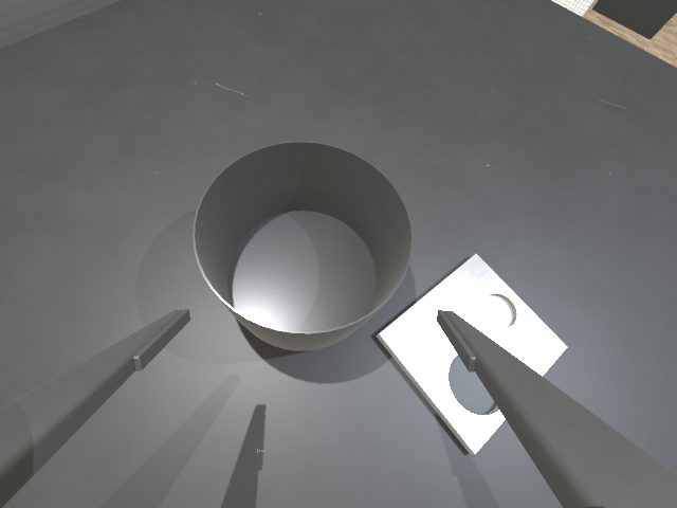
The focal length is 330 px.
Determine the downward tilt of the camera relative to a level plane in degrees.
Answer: about 64°
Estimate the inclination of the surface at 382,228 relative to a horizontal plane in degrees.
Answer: about 87°
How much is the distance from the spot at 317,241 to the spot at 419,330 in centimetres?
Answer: about 11.4 centimeters
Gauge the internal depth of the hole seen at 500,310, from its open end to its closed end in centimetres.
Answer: about 0.5 centimeters
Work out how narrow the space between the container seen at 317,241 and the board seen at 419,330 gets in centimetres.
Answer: about 1.5 centimeters
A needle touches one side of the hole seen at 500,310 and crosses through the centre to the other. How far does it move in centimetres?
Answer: about 3.0 centimeters
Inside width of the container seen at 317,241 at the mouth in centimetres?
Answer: about 13.2 centimeters
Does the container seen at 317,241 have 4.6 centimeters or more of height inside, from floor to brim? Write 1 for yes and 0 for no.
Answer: 1
